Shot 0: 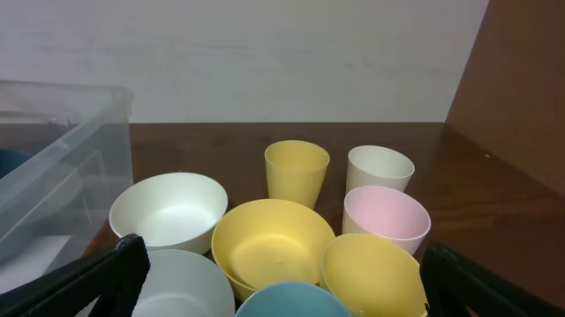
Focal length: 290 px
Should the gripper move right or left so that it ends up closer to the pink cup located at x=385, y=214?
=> right
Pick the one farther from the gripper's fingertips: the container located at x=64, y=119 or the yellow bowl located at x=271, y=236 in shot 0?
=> container
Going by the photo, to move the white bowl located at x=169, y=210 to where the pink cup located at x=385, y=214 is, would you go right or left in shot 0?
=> right
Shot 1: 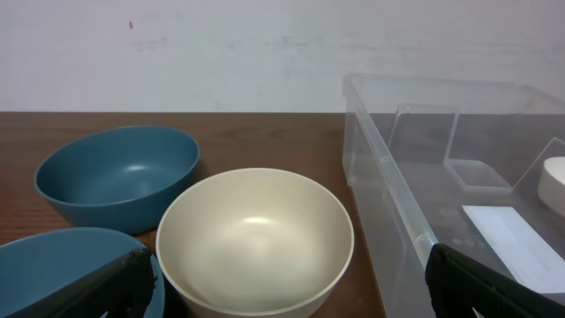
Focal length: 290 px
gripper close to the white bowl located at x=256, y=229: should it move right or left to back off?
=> right
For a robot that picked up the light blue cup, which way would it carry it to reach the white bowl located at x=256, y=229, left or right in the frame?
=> right
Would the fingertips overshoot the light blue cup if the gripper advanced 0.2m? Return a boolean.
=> True
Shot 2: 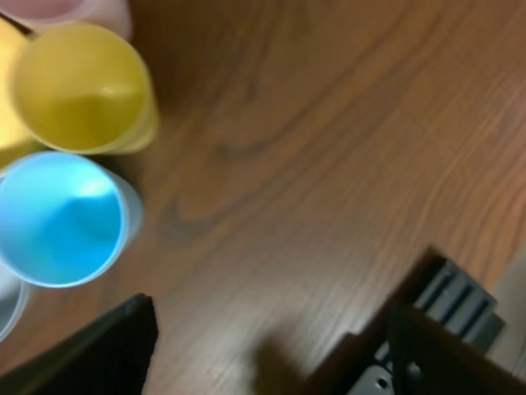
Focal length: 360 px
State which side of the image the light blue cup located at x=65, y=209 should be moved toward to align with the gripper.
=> right
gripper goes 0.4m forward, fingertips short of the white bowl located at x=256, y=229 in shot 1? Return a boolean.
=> False
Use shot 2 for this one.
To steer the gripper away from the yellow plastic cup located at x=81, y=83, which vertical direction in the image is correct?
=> down
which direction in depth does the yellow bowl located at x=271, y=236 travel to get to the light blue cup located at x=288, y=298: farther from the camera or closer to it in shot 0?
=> closer
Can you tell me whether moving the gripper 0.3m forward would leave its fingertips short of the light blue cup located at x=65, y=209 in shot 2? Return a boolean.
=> False
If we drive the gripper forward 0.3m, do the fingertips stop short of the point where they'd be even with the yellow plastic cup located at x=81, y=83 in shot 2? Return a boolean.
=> False
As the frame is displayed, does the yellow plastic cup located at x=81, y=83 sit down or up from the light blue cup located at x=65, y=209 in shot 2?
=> up
